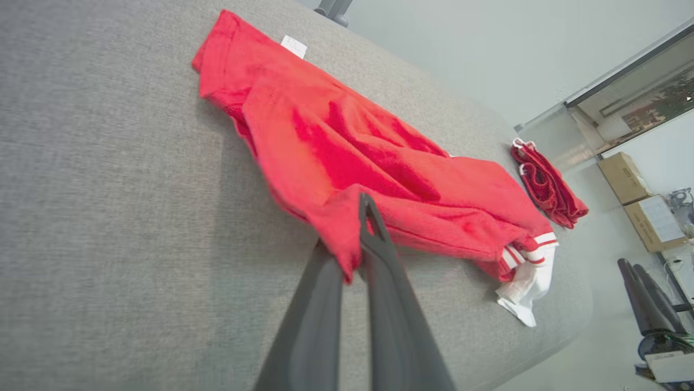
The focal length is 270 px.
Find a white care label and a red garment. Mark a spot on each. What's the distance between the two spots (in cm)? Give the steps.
White care label: at (295, 46), depth ≈ 27.6 cm
Red garment: at (336, 150), depth ≈ 20.4 cm
Offset across the image ≈ 12.8 cm
Depth offset = 27.6 − 20.4 = 7.2 cm
Total distance = √(offset across the image² + depth offset²) = √(12.8² + 7.2²) = 14.7 cm
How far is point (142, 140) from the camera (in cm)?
15.9
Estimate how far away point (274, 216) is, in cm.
18.7
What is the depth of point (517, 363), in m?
0.289
